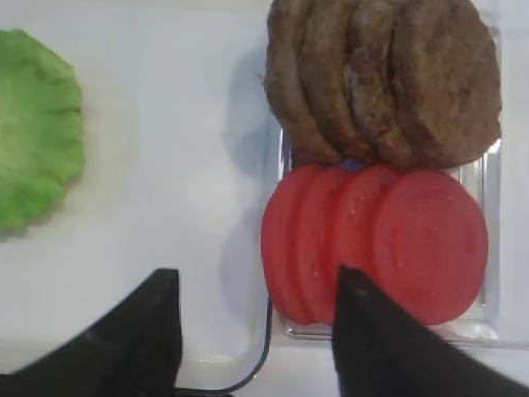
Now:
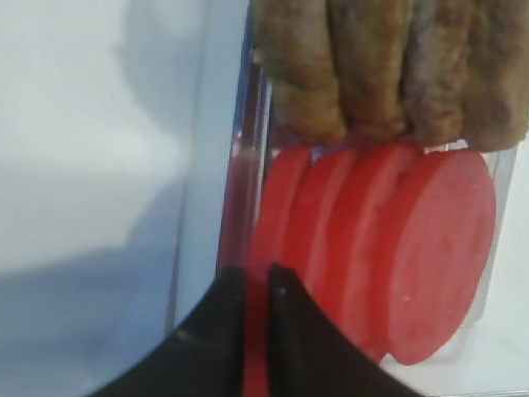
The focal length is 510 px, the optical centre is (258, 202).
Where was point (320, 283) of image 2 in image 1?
[320, 234]
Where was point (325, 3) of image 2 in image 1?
[298, 81]
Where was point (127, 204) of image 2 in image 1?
[226, 218]
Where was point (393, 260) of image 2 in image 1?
[374, 229]
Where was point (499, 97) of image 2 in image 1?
[419, 124]
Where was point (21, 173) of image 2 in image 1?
[170, 201]
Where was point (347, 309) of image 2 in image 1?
[341, 254]
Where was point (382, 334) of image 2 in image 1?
[376, 282]
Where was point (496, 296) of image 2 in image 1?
[511, 298]
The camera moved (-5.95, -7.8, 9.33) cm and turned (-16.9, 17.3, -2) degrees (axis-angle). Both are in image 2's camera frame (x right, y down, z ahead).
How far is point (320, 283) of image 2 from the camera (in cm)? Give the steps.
Same point in image 1: (320, 234)
Lens distortion: small
Without the rotation = (320, 234) rotated by (16.9, -17.3, 2) degrees = (165, 79)
Disparity in y = 79 − 283 = -204 px
Pixels from centre = 79 − 202 = -123 px
Depth = (focal length × move down − pixels from centre × move ahead) / disparity = (510 × (-7.8) − (-123) × 9.33) / (-204) = (-3978 − (-1147.59)) / (-204) = -2830.41 / (-204) = 13.9 cm
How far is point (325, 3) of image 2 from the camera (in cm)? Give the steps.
Same point in image 1: (298, 81)
Lens distortion: small
Without the rotation = (298, 81) rotated by (16.9, -17.3, 2) degrees = (144, -103)
Disparity in x = 144 − 325 = -181 px
Pixels from centre = 144 − 258 = -114 px
Depth = (focal length × move right − pixels from centre × move ahead) / disparity = (510 × (-5.95) − (-114) × 9.33) / (-181) = (-3034.5 − (-1063.62)) / (-181) = -1970.88 / (-181) = 10.9 cm
